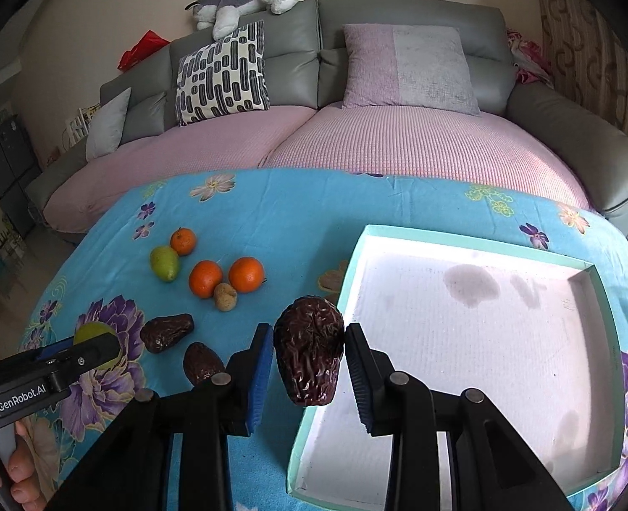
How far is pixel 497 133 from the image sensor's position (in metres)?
0.443

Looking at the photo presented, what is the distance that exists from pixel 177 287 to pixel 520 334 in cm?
35.8

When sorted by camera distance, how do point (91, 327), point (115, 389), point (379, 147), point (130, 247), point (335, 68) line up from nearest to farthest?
point (91, 327) → point (115, 389) → point (130, 247) → point (379, 147) → point (335, 68)

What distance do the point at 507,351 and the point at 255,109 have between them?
0.908 metres

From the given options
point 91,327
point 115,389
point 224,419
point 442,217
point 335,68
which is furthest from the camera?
point 335,68

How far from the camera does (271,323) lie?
221 mm

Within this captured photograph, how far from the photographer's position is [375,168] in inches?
15.95

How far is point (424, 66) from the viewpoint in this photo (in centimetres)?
53.7

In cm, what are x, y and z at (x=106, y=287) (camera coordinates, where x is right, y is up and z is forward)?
(-29.5, -4.2, 27.7)

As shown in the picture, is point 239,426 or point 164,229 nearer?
point 239,426

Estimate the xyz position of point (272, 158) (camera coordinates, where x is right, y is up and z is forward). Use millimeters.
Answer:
(-86, 204, 510)

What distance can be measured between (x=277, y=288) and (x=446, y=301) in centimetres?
16.0

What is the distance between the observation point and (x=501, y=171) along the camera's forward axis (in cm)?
36.2

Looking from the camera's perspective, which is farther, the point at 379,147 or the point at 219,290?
the point at 379,147

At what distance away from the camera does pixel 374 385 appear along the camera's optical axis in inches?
2.93

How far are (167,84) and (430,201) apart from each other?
1.403 meters

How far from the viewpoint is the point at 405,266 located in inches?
9.42

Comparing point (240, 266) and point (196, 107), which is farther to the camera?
point (196, 107)

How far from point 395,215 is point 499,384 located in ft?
0.716

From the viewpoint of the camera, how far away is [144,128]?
3.343ft

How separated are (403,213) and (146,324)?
0.306 metres

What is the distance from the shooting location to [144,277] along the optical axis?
283 millimetres

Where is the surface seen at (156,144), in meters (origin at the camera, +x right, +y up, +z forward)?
(-0.551, 0.398, 0.728)
